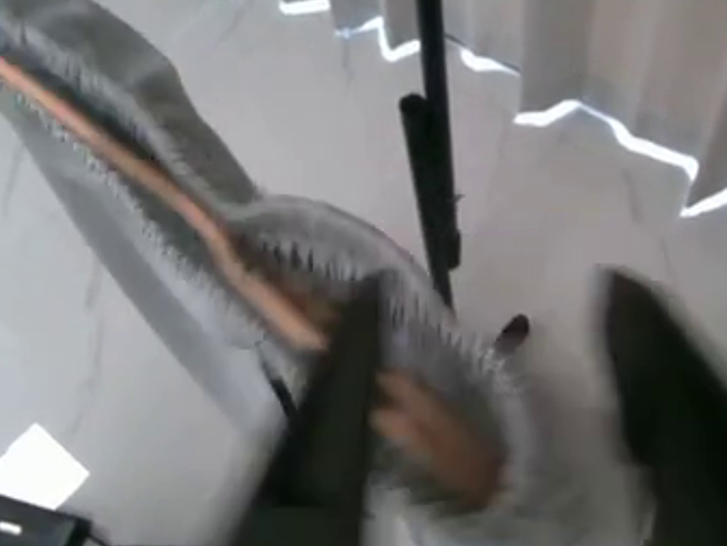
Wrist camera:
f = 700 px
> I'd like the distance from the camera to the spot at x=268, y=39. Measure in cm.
189.1 cm.
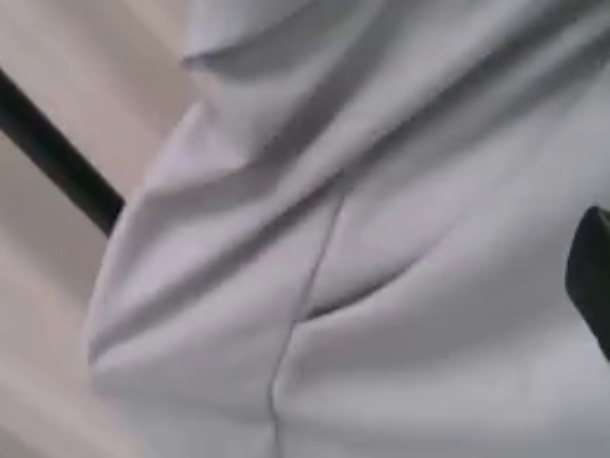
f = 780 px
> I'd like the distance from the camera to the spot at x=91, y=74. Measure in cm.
109.2 cm.
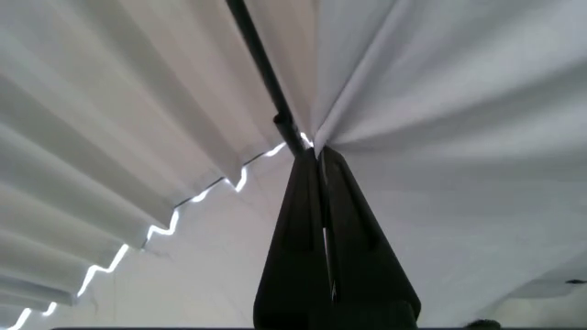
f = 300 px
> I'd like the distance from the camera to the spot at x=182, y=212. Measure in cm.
152.6 cm.
